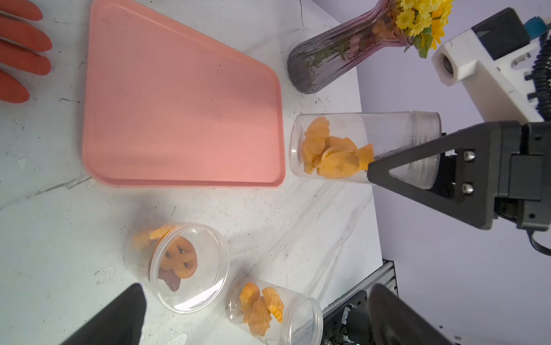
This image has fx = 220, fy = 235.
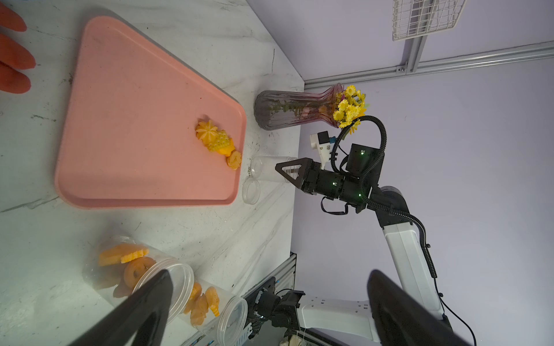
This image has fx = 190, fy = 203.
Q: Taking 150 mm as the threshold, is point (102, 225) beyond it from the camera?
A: Yep.
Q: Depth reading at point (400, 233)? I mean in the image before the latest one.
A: Roughly 739 mm from the viewpoint.
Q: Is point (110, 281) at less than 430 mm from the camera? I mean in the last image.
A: Yep.
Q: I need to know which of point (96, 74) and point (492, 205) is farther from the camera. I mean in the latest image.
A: The farther one is point (492, 205).
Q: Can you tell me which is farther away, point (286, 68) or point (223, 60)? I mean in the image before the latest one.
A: Point (286, 68), by depth.
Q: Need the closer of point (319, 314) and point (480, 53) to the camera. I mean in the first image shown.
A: Point (480, 53) is the nearer one.
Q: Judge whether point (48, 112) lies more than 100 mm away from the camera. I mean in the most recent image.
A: Yep.
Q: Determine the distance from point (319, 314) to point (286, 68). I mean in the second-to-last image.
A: Somewhere around 432 mm.
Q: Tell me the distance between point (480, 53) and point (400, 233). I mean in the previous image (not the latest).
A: 661 mm or so.
